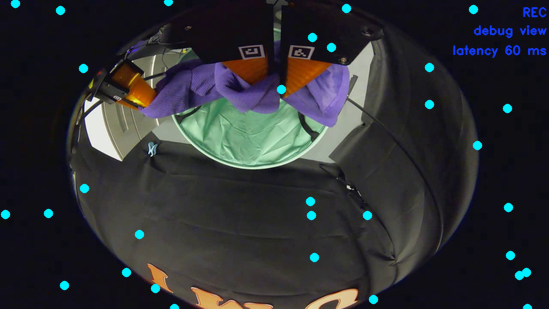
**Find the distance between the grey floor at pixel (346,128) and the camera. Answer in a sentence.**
The grey floor at pixel (346,128) sits about 757 millimetres away.

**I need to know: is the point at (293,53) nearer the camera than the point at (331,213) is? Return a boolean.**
true

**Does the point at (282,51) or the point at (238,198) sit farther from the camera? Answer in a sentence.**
I'd go with the point at (238,198).

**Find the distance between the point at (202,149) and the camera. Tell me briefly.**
Depth: 336 millimetres.

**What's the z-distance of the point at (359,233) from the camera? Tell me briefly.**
Looks like 512 millimetres.

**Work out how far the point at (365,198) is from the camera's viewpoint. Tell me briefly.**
607 millimetres from the camera.

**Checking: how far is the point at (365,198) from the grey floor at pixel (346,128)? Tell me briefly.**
Estimated: 490 millimetres.

